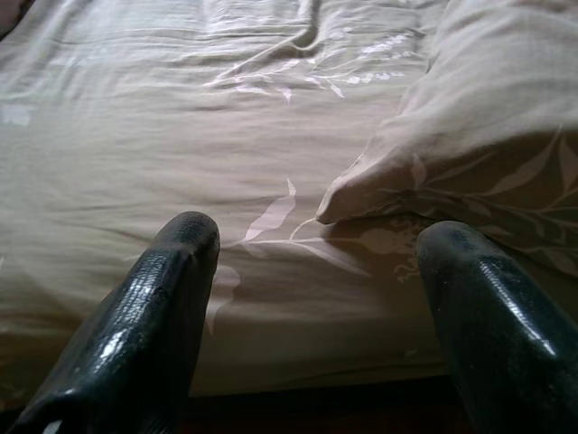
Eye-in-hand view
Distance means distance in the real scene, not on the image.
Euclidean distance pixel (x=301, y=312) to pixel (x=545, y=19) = 28.6 cm
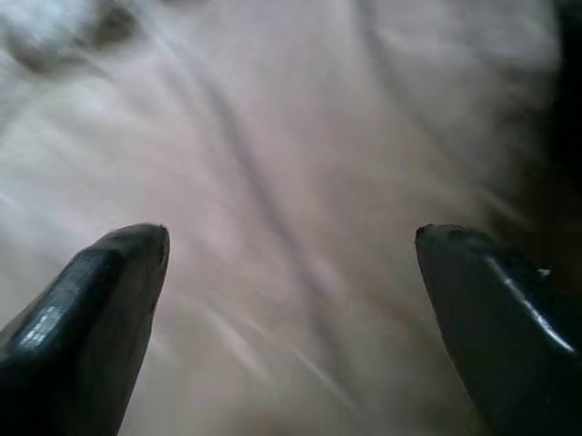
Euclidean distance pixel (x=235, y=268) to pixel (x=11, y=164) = 17.7 cm
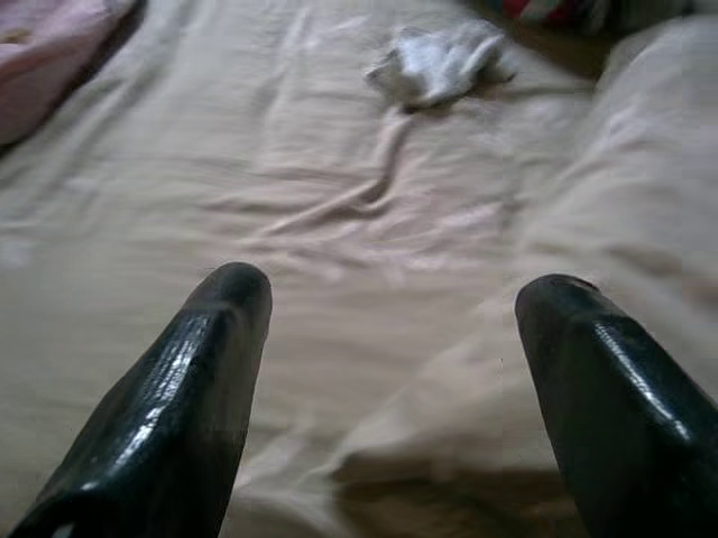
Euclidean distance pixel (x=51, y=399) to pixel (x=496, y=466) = 30.5 cm
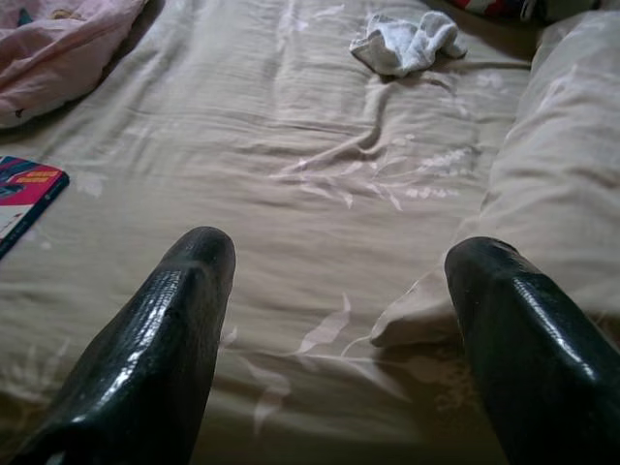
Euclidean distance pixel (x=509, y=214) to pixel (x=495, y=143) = 24.2 cm
